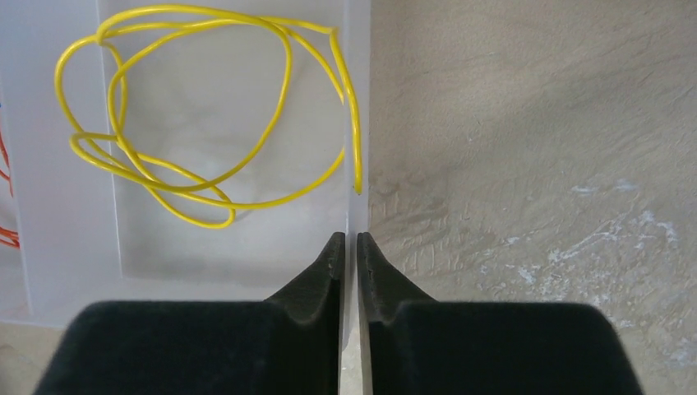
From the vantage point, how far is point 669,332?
0.546ft

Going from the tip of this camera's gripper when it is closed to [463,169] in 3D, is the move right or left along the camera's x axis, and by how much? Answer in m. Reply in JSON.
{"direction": "right", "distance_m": 0.054}

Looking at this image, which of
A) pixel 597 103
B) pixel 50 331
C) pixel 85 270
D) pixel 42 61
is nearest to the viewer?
pixel 597 103

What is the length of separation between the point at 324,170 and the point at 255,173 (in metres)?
0.037

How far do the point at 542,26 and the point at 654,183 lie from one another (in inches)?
3.42

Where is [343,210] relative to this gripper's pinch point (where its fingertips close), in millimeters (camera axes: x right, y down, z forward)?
(-4, -12, 30)

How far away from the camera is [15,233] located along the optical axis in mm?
214

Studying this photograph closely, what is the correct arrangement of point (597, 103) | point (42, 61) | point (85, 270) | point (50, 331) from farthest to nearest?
point (50, 331)
point (85, 270)
point (42, 61)
point (597, 103)

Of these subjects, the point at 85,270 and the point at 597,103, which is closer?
the point at 597,103

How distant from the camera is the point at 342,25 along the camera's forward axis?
17.1cm

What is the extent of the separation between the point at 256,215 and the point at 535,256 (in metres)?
0.141

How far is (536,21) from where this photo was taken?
0.516 feet

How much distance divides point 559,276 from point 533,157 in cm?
5.9

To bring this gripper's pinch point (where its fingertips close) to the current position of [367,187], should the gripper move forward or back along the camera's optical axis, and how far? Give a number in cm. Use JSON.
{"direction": "forward", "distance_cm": 2.8}

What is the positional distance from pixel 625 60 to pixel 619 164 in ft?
0.148

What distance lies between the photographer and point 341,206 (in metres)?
0.179

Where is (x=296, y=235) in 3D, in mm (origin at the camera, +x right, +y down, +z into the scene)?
(-31, 17, 185)

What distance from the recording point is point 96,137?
182mm

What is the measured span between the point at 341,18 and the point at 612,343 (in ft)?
0.570

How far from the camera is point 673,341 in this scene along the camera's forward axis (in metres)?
0.166

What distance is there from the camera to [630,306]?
0.167 meters

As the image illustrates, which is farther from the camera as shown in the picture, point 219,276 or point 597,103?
point 219,276

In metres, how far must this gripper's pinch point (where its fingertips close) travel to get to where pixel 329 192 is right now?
0.037

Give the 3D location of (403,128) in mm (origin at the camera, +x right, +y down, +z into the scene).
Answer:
(23, -36, 173)

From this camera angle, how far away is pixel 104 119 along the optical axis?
19.6 centimetres

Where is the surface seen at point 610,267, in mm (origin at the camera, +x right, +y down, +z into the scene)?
(120, 30, 166)
